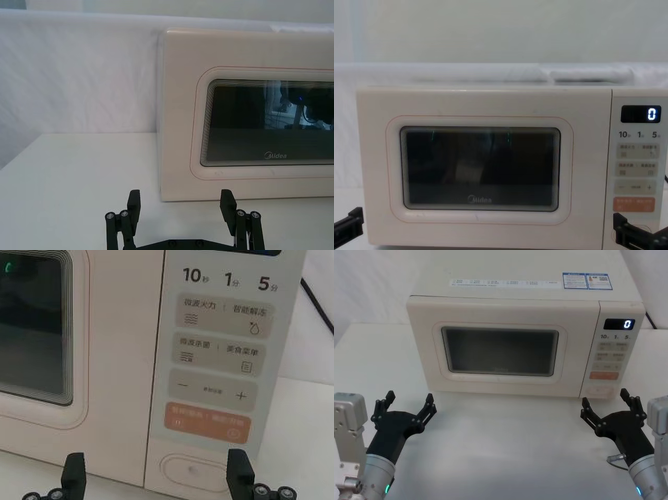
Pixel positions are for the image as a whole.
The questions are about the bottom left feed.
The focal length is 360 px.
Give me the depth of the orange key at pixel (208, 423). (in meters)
About 0.262 meters from the camera.
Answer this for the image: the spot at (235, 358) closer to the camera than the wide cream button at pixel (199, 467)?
Yes
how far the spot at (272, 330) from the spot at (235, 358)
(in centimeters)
That's roughly 2.9 centimeters.
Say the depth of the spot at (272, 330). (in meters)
0.224 meters from the camera.
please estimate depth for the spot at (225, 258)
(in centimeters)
It's roughly 21.0 centimeters from the lens.
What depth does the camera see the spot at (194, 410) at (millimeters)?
Somewhere near 260 millimeters.
